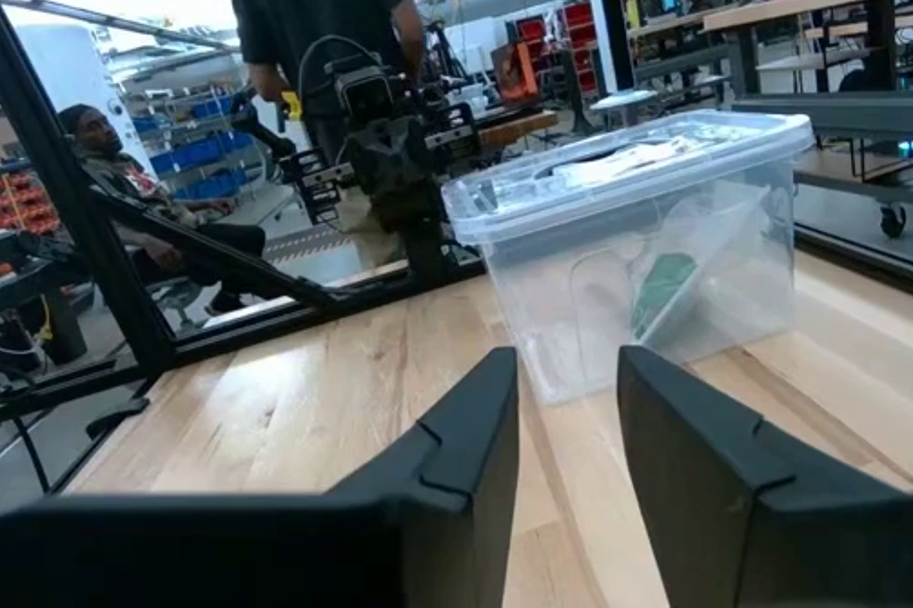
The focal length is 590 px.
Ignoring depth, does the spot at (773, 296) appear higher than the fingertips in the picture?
Yes
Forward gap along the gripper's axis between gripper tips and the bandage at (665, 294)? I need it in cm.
Approx. 31.9 cm
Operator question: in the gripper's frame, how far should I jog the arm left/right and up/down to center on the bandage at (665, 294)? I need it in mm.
Right: 107 mm and down: 109 mm
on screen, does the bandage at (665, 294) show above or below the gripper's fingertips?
Above
